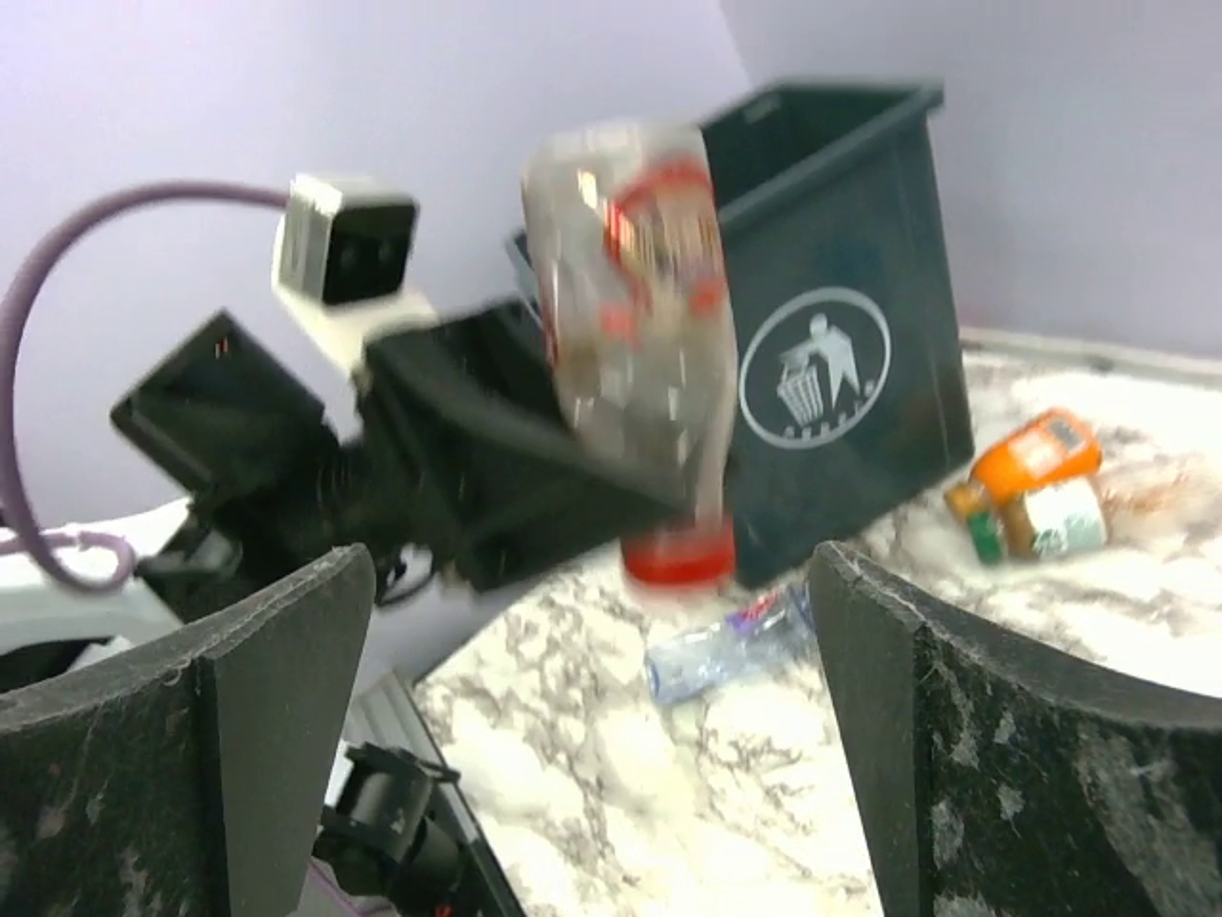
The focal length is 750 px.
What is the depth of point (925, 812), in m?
0.093
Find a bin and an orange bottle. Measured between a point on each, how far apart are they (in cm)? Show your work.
Bin: at (854, 419), depth ~ 62.1 cm
Orange bottle: at (1051, 449), depth ~ 60.0 cm
Gap in the image plane ~ 15.6 cm
Depth gap = 62.1 - 60.0 = 2.1 cm
Distance = sqrt(gap in the image plane**2 + depth gap**2) = sqrt(15.6**2 + 2.1**2) = 15.7 cm
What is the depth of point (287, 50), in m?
0.647
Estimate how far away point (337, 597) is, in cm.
13.1
